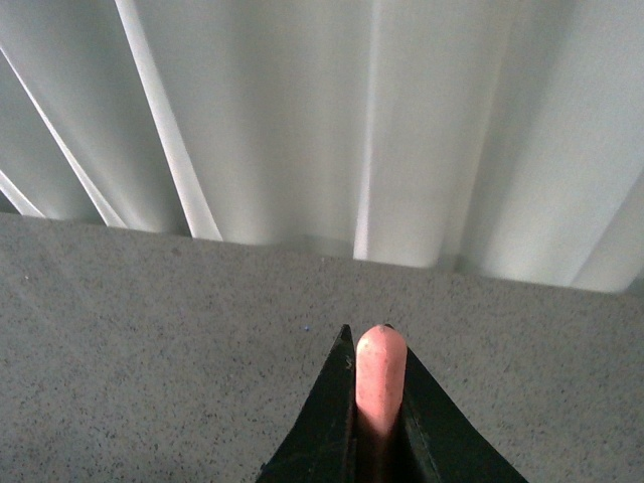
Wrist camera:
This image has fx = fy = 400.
The scene depth at point x=363, y=230 is 0.424 meters.
The camera is separated from point x=586, y=59 by 0.268 meters.
The actual distance between point x=153, y=94 and point x=306, y=432 is close to 0.342 meters.
In this image, the depth of point x=35, y=19 is roughly 0.323 meters.
For point x=306, y=432 versus point x=369, y=178, closer to the camera is point x=306, y=432.
In camera coordinates, point x=153, y=94 has a depth of 0.334 meters.
The z-distance from the camera to point x=25, y=395 is 0.357 meters.
